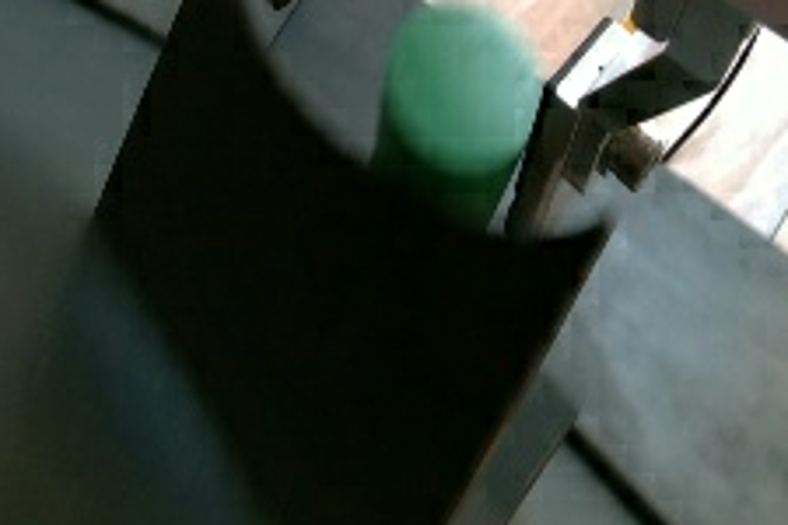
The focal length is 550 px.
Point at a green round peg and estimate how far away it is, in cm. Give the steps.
Pixel: (464, 89)
Opposite edges: (386, 74), (527, 137)
Size in the image = √((527 - 386)² + (137 - 74)²) = 154 px
Real size ≈ 3.0 cm
Distance = focal length × real size / size in the image = 550 × 3.0 / 154 = 10.7 cm
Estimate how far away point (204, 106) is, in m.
0.143
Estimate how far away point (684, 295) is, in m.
0.343
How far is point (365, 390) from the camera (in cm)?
10.8
